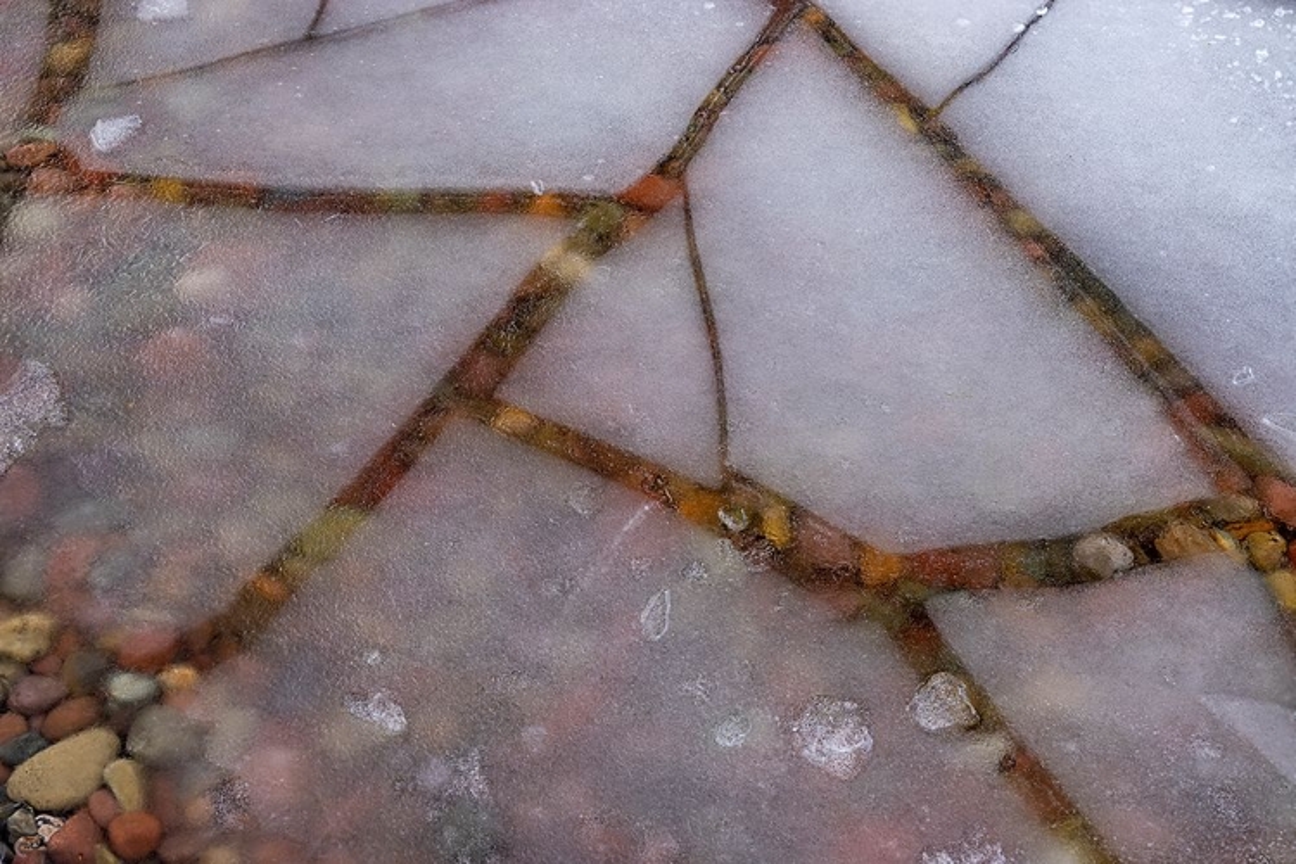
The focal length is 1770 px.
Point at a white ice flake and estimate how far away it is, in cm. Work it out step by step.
Location: (833, 736)
Opposite edges: (807, 705), (859, 771)
Size in the image = √((859 − 807)² + (771 − 705)²) = 84 px
Real size ≈ 5.5 cm
Distance from the camera = focal length × real size / size in the image = 1770 × 5.5 / 84 = 115.9 cm
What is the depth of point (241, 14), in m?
1.574
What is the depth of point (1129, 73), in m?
1.507
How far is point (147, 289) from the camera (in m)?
1.364
